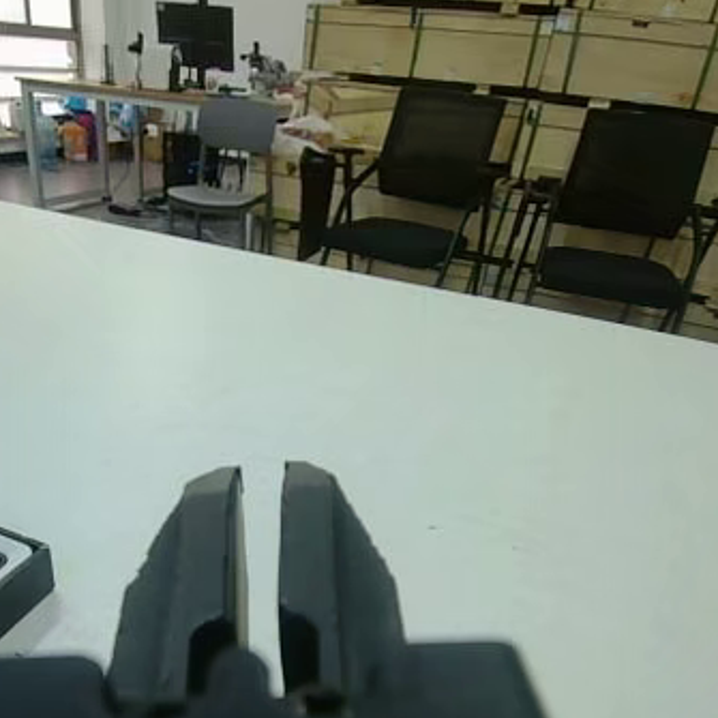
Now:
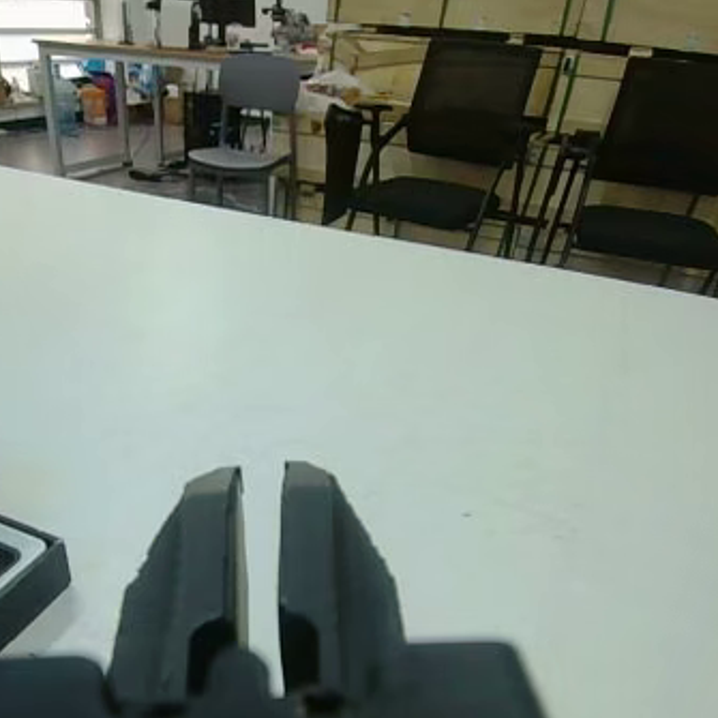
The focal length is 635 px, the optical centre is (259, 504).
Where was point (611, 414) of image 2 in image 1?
[568, 437]
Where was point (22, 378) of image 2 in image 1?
[6, 397]
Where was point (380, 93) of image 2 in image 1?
[353, 137]
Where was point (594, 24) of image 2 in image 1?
[556, 77]
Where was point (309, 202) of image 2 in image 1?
[285, 239]
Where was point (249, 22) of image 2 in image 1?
[228, 67]
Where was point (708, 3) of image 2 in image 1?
[662, 58]
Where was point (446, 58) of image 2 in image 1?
[416, 107]
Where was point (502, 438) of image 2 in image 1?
[466, 457]
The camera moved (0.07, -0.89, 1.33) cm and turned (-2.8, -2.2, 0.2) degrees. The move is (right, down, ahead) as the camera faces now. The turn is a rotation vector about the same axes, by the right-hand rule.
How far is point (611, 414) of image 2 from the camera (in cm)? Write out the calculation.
Match in image 1: (568, 437)
Lens distortion: small
With the camera's turn undone = (568, 437) rotated by (2.8, 2.2, -0.2) degrees = (601, 403)
Parallax in y = 403 - 414 = -11 px
Pixels from centre = 403 - 504 = -101 px
Depth = (focal length * move down - pixels from centre * move ahead) / parallax = (635 * (-0.89) - (-101) * 1.33) / (-11) = (-565.15 - (-134.33)) / (-11) = -430.82 / (-11) = 39.2 cm
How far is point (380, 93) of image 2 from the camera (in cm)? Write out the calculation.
Match in image 1: (353, 137)
Lens distortion: small
With the camera's turn undone = (353, 137) rotated by (2.8, 2.2, -0.2) degrees = (380, 91)
Parallax in y = 91 - 93 = -2 px, too small to triangulate
Depth by eye: about 267.7 cm
